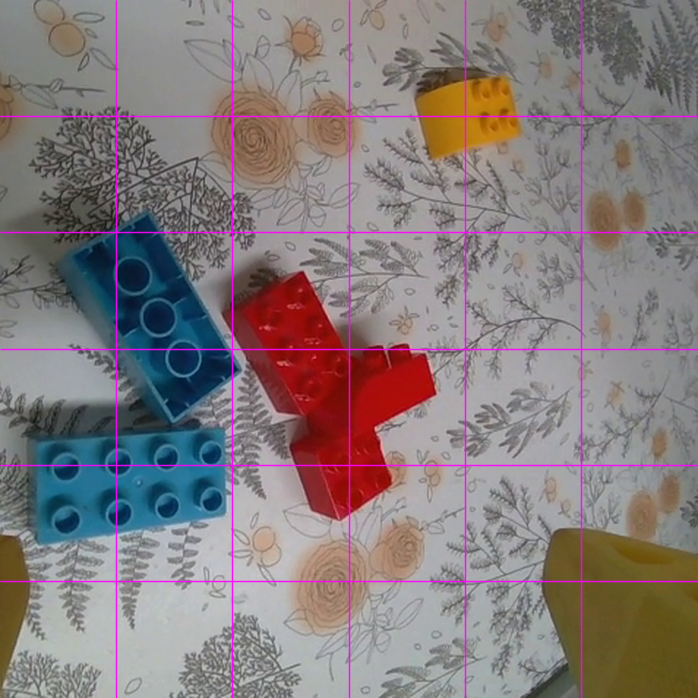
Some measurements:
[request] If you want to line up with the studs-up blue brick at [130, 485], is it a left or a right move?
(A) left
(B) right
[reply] A
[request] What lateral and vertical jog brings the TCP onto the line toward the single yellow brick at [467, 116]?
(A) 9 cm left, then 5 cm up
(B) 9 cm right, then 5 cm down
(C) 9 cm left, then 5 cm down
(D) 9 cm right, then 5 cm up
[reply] D
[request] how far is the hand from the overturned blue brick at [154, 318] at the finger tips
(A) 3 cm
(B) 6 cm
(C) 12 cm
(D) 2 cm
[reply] C
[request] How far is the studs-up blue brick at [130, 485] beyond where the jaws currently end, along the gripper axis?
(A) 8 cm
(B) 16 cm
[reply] A
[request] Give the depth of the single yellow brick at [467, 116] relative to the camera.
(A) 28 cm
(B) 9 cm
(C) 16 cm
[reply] A
